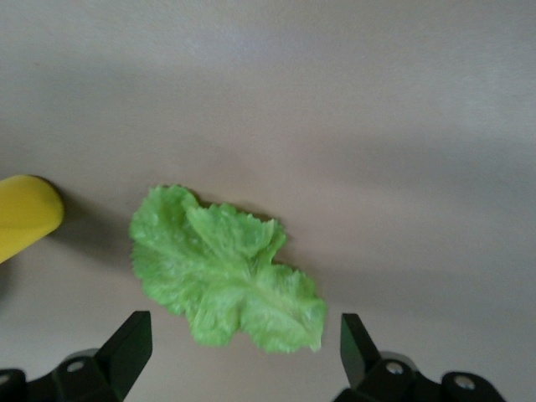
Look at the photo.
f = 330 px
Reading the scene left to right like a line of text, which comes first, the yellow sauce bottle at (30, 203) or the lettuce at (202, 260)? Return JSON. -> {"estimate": "the yellow sauce bottle"}
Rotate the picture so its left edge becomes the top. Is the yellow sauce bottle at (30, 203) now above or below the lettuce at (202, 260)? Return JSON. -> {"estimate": "above"}
